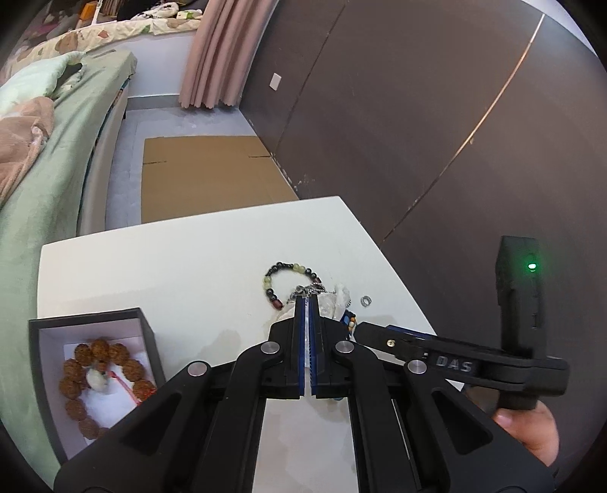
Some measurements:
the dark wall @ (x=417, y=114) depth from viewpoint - 54.9 cm
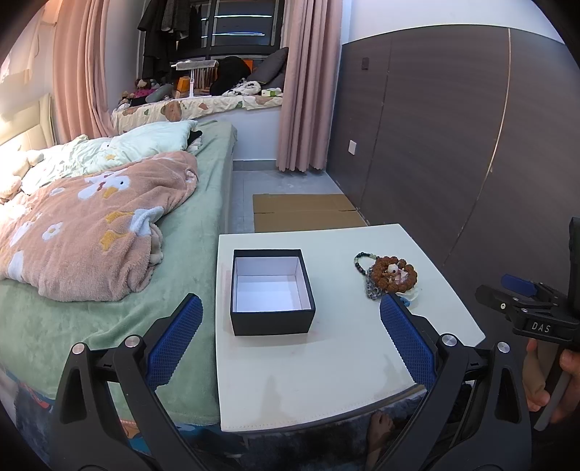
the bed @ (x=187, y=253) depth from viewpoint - 40.2 cm
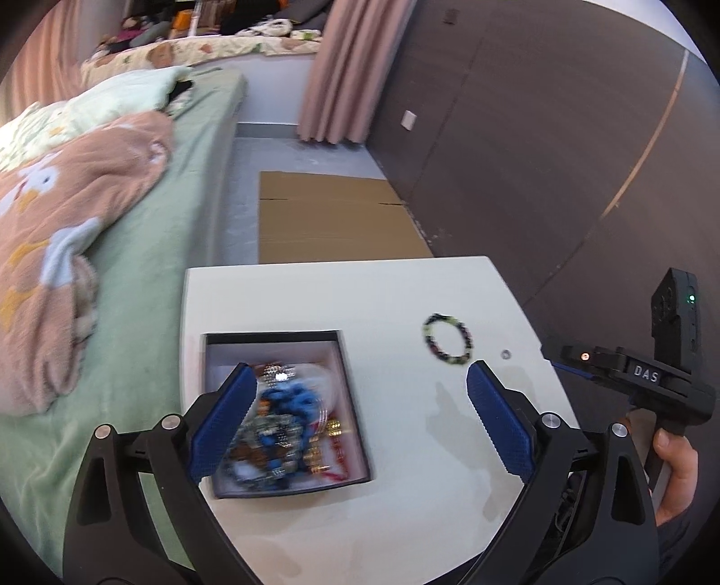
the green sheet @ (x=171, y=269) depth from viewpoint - 26.9 cm
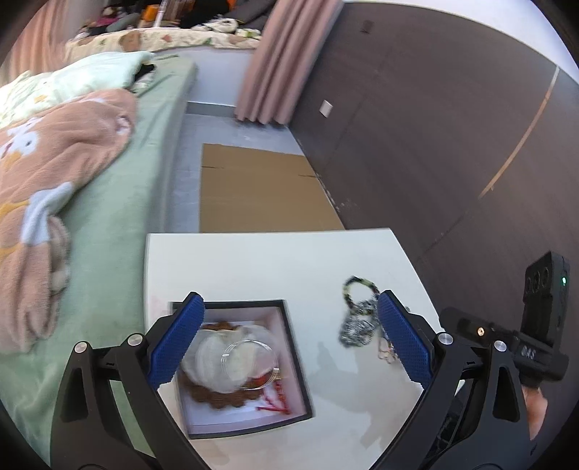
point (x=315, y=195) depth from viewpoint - 121.8 cm
